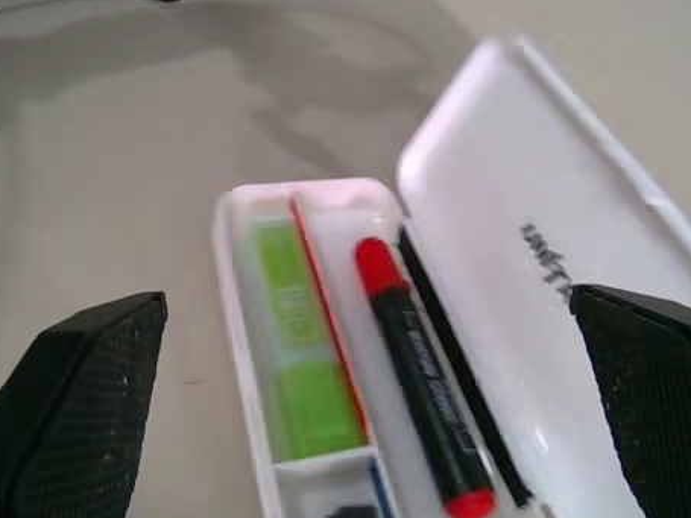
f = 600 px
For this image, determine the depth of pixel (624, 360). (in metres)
around 0.088 metres

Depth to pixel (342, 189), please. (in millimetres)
around 288 millimetres

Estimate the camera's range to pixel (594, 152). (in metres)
around 0.199 metres

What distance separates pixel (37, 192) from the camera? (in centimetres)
around 26.2 centimetres

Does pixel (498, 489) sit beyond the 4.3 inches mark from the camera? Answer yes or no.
yes

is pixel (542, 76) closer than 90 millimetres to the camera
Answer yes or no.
no

